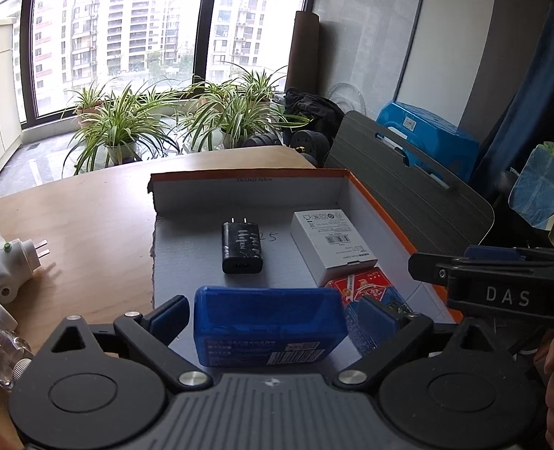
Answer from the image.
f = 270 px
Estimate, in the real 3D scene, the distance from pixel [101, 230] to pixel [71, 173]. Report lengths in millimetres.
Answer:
About 1005 millimetres.
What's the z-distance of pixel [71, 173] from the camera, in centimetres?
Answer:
It's about 91.5 centimetres away.
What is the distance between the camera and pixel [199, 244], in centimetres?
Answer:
The depth is 25.2 centimetres.
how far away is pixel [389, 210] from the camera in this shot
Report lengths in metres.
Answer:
Pixel [389, 210] sits about 0.737 metres away.
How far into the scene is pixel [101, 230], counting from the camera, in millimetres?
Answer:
245 millimetres.
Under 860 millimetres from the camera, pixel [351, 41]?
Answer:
no
